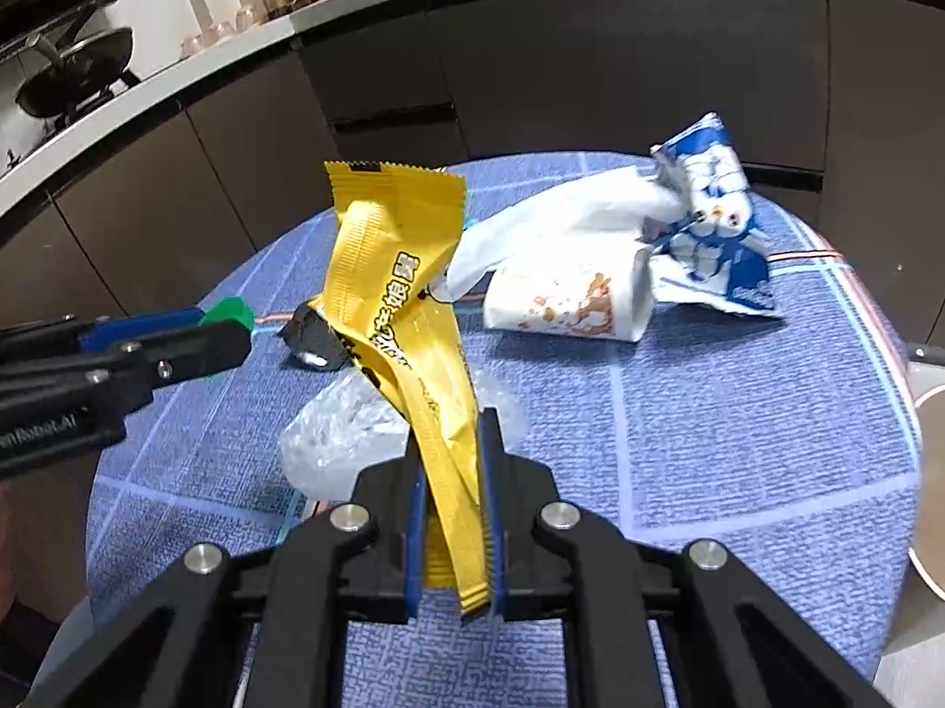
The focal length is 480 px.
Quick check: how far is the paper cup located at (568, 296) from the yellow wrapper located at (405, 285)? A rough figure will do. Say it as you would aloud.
One hundred thirty-six millimetres
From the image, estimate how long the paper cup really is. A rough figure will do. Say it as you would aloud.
Eighty-eight millimetres
